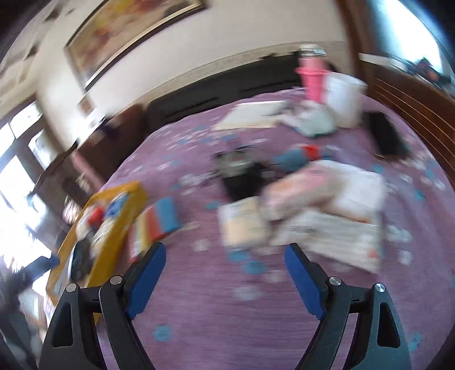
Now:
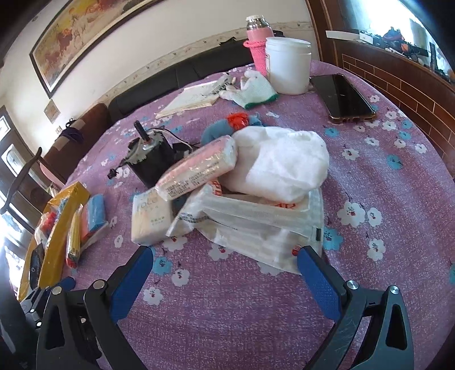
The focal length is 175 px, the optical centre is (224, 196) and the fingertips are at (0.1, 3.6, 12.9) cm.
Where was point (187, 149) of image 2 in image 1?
[265, 169]
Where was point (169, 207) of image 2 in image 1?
[269, 219]
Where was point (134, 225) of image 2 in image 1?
[229, 232]
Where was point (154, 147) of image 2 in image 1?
[247, 165]
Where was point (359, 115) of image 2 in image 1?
[397, 154]
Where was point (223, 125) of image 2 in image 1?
[300, 153]
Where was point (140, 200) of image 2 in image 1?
[230, 210]
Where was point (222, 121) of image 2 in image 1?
[297, 149]
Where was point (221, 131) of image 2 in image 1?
[299, 158]
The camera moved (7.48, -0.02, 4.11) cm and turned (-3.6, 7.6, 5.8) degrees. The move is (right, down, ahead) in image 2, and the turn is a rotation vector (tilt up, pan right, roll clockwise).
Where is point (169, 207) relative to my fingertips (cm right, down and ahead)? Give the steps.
In image 1: (269, 219)
Lens distortion: small
Corrected for the turn = (269, 219) rotated by (3.6, -7.6, -5.8) degrees = (246, 204)
Shift in x = 246 - 169 = 77 px
Pixels from centre = 246 - 224 = 22 px
Depth = (focal length * move right - pixels from centre * move ahead) / shift = (175 * 7.48 - 22 * 4.11) / 77 = (1309 - 90.42) / 77 = 1218.58 / 77 = 15.8 cm
Right of the camera = (x - centre x) * depth / focal length = (169 - 224) * 15.8 / 175 = -5.0 cm
Down from the camera = (y - centre y) * depth / focal length = (207 - 196) * 15.8 / 175 = 1.0 cm
Offset = (right, down, depth) - fingertips = (-5.0, 1.0, 15.8) - (0.1, 3.6, 12.9) = (-5.1, -2.6, 2.9) cm
Between the fingers? no
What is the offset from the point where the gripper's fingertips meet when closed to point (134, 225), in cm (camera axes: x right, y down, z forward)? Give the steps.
In image 1: (229, 232)
Lens distortion: too large to triangulate
Depth by eye ~ 15.9 cm
Right of the camera ~ -9.1 cm
Down from the camera ~ 3.0 cm
Offset = (right, down, depth) - fingertips = (-9.1, 3.0, 15.9) - (0.1, 3.6, 12.9) = (-9.2, -0.6, 3.0) cm
Between the fingers? no
